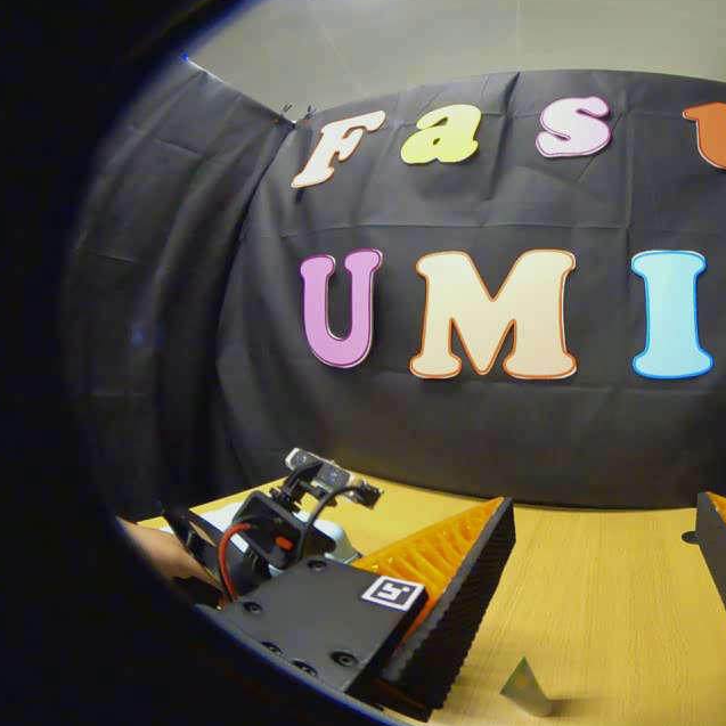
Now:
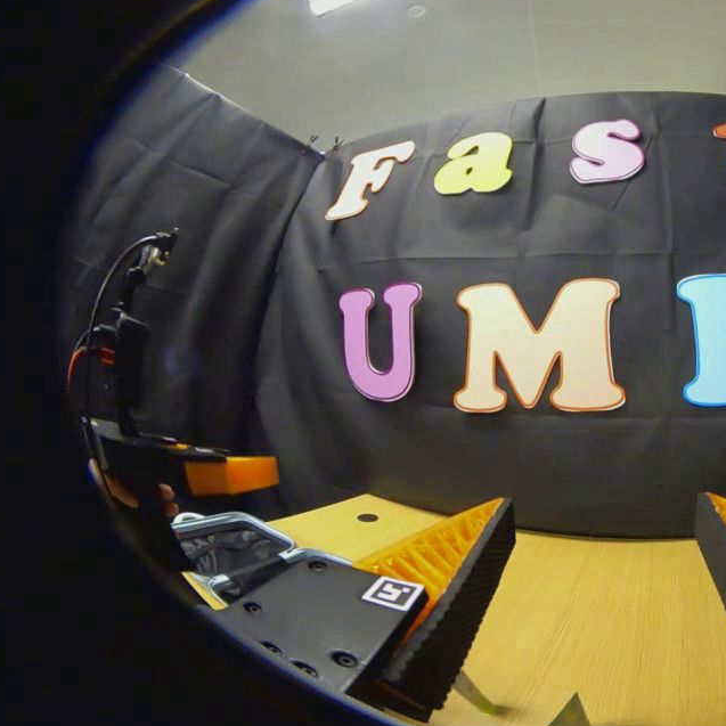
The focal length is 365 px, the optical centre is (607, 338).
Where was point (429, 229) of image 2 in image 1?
[392, 197]
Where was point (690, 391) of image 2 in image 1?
[639, 363]
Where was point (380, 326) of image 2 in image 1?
[339, 292]
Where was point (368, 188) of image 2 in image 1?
[336, 156]
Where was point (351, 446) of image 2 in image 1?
[309, 412]
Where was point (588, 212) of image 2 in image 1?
[550, 185]
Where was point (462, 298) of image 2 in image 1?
[421, 265]
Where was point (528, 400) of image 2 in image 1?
[482, 367]
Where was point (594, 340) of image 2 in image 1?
[548, 309]
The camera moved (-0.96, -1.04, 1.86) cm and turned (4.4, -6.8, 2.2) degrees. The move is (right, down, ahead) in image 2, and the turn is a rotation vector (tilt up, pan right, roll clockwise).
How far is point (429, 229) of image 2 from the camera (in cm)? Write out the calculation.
Match in image 1: (392, 197)
Lens distortion: too large to triangulate
Depth by eye: about 81.9 cm
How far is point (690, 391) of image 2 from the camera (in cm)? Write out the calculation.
Match in image 1: (639, 363)
Lens distortion: too large to triangulate
Depth by eye: about 72.8 cm
